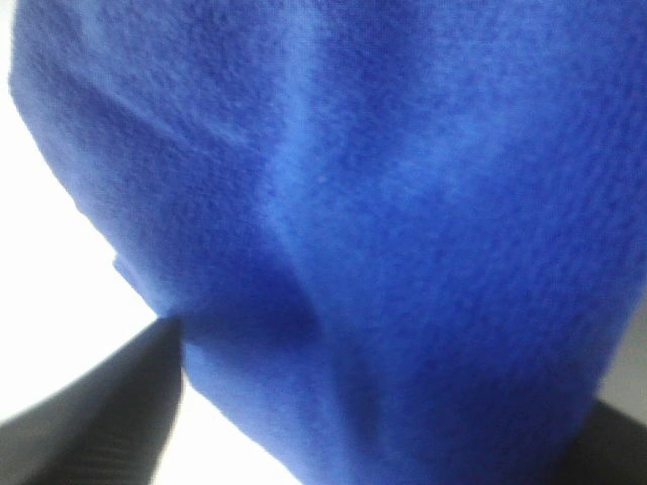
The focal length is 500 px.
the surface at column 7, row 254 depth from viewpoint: 23.3 centimeters
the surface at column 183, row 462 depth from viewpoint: 19.0 centimeters
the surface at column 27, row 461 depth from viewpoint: 6.3 centimeters
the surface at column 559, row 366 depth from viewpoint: 7.1 centimeters
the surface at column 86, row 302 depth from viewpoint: 20.5 centimeters
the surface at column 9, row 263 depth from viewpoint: 23.5 centimeters
